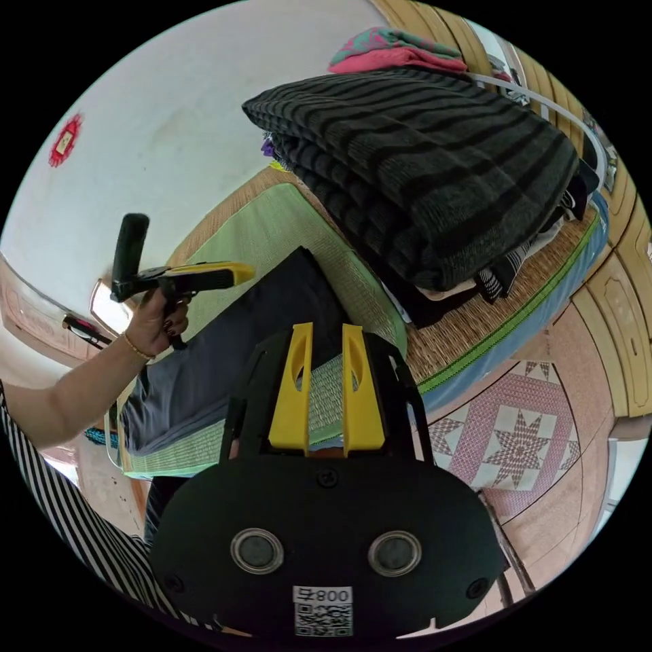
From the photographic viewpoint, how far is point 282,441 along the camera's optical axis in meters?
0.060

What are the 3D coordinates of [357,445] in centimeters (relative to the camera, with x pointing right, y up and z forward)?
(1.2, -3.9, 5.9)

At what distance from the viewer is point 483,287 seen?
0.132 metres

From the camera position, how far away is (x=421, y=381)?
207 mm

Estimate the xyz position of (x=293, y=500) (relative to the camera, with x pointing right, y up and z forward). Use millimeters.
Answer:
(-8, -44, 38)

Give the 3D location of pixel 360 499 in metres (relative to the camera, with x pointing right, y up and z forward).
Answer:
(0.010, -0.044, 0.038)

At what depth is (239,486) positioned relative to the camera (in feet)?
0.132

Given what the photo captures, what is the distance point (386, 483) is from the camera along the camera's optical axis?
0.042 m

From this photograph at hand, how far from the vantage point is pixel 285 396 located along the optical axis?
0.243 feet

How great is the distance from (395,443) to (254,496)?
0.049 meters

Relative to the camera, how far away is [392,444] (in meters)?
0.058

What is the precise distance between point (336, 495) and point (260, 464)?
0.078 feet

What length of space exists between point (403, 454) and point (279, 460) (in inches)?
1.65

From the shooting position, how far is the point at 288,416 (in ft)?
0.221

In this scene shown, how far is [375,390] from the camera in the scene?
7.7 centimetres

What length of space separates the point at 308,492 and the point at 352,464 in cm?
1.5

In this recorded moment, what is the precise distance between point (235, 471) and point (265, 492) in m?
0.012
